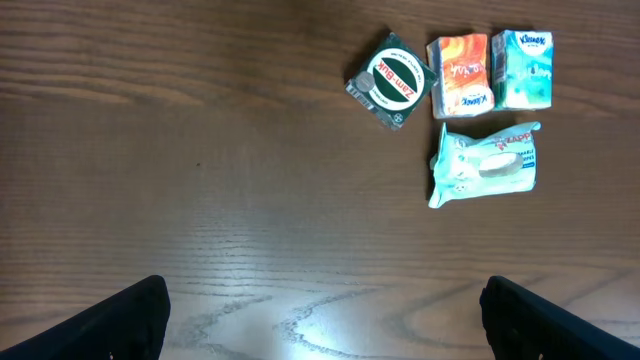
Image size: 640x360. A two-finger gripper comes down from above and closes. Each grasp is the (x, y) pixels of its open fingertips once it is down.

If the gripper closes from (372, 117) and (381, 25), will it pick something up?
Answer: No

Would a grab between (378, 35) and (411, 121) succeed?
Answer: Yes

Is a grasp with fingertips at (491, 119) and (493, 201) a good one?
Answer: Yes

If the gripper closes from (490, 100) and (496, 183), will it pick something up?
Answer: No

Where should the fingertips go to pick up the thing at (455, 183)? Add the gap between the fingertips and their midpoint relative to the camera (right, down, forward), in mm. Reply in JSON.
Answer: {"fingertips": [[477, 124], [477, 205]], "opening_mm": 82, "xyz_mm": [157, -16, 328]}

